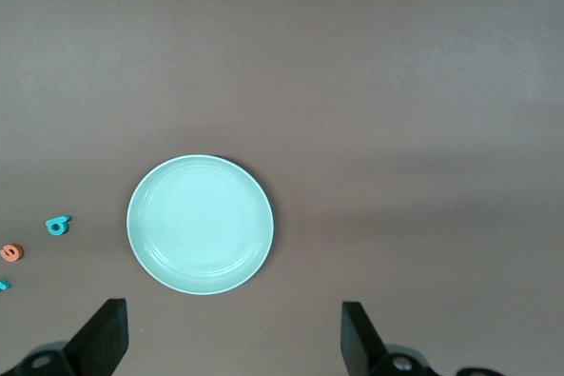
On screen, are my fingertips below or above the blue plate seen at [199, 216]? Below
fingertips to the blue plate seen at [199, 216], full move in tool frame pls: 74 millimeters to the left; 38 millimeters down; 351 millimeters forward
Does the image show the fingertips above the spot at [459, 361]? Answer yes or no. Yes
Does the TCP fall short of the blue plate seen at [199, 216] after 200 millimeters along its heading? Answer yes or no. Yes
